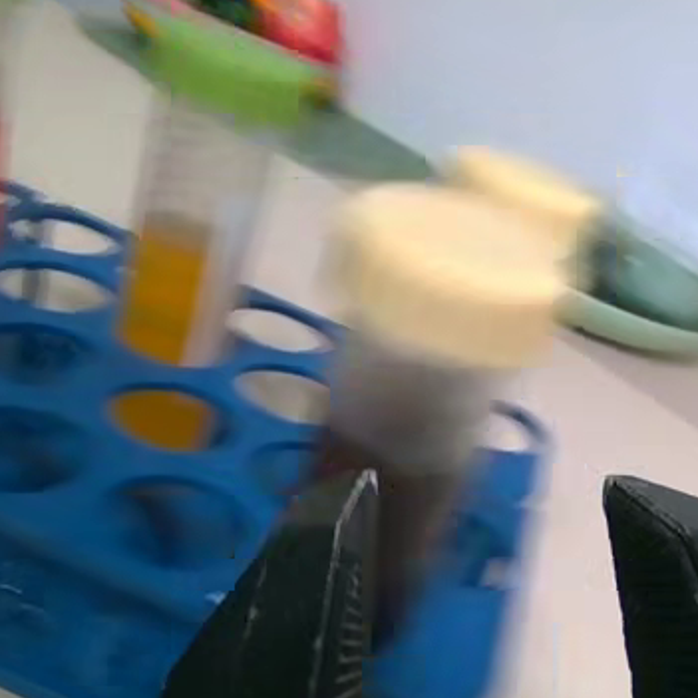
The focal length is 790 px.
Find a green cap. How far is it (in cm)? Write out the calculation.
Location: (219, 66)
Opposite edges: (153, 42), (305, 101)
Size in the image = √((305 - 153)² + (101 - 42)²) = 163 px
Actual size ≈ 3.2 cm
Distance from the camera = focal length × actual size / size in the image = 790 × 3.2 / 163 = 15.5 cm
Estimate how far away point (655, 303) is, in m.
0.494
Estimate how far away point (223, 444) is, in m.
0.180
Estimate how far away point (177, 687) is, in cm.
6.4
